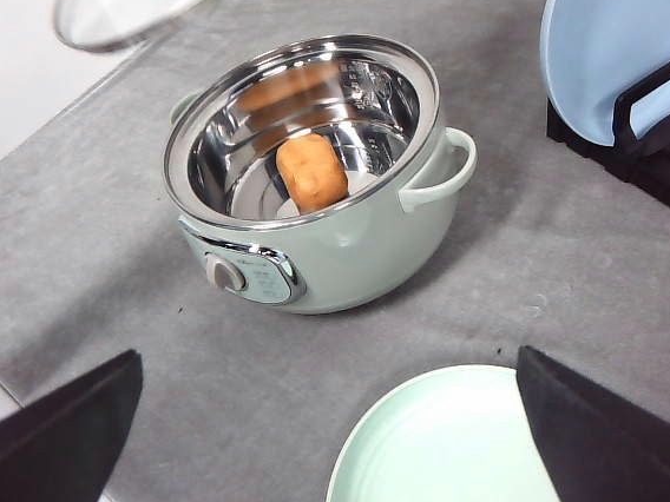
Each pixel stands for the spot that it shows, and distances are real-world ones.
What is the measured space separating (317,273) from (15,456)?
0.33 metres

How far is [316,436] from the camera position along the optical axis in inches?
16.17

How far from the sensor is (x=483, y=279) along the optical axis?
0.46 meters

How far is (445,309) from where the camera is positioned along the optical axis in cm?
44.8

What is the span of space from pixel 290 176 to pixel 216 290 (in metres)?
0.14

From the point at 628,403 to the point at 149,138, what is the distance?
2.391ft

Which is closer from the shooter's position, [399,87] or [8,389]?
[399,87]

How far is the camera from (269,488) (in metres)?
0.40

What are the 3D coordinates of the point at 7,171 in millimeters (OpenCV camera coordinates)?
(-473, -115, 769)

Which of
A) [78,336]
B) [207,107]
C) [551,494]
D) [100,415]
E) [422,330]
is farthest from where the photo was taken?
[78,336]

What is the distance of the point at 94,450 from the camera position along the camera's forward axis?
0.09 meters

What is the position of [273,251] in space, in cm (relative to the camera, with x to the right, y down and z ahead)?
(-4.5, 0.0, 38.7)

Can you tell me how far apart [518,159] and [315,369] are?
285 mm

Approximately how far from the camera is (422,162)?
38.9 centimetres

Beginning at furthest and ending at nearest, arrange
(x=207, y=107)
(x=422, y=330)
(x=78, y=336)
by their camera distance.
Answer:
(x=78, y=336) → (x=207, y=107) → (x=422, y=330)

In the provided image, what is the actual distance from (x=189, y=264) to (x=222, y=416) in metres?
0.18

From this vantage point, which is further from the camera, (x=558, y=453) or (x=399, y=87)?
(x=399, y=87)

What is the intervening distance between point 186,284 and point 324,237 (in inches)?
8.75

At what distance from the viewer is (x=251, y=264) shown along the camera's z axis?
0.40 m

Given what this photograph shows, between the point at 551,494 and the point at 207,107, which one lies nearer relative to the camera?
the point at 551,494

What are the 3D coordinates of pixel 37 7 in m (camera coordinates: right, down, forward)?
(-0.731, -0.598, 1.292)

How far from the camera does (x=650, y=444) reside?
0.243ft

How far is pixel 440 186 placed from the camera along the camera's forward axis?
1.218 ft
